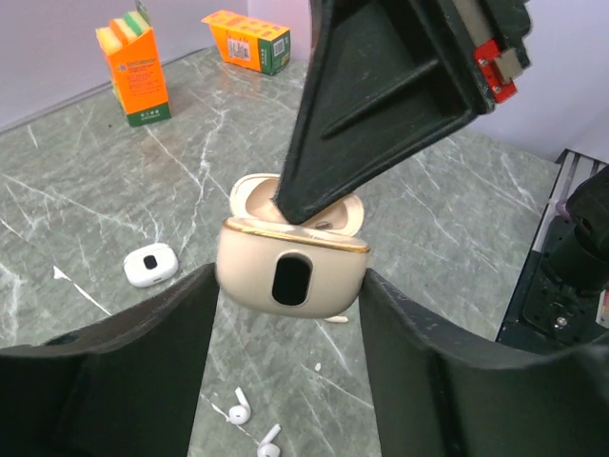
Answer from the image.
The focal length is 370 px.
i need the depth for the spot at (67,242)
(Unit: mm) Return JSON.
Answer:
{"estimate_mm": 430}
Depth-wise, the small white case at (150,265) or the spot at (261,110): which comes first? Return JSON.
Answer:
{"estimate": "small white case at (150,265)"}
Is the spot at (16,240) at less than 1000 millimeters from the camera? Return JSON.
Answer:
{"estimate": true}
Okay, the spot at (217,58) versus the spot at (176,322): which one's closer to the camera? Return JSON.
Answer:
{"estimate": "spot at (176,322)"}
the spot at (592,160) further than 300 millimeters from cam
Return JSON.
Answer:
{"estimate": true}
